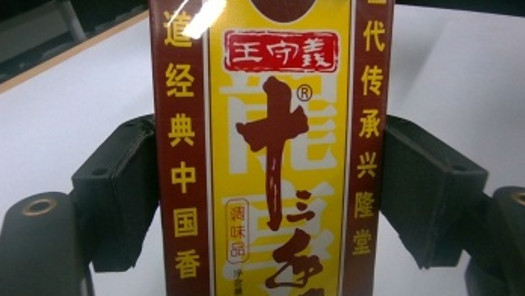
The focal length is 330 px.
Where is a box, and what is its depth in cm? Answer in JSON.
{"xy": [272, 44], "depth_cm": 8.4}
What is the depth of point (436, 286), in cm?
17.3
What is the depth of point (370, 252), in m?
0.100
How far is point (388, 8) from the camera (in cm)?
8.6
